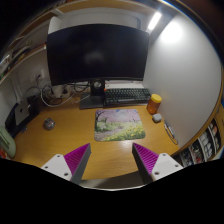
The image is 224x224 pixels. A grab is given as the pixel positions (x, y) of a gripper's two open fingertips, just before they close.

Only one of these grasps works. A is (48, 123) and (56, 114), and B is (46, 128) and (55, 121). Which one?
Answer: B

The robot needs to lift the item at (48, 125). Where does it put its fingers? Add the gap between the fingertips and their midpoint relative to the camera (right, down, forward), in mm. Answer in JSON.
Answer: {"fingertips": [[46, 129], [53, 119]], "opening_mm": 83, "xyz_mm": [-373, 76, 422]}

